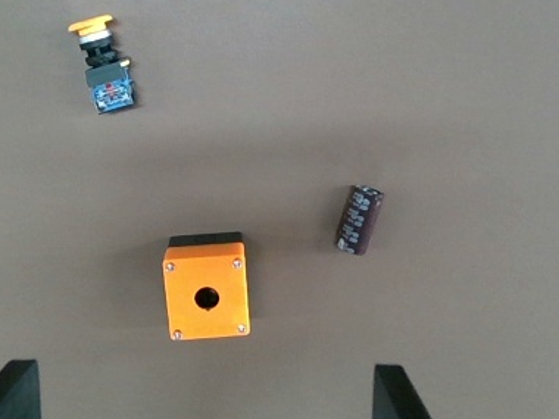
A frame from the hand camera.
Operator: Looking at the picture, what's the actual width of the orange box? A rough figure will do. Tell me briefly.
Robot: 71 millimeters wide.
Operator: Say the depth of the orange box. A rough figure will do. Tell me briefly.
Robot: 496 millimeters from the camera.
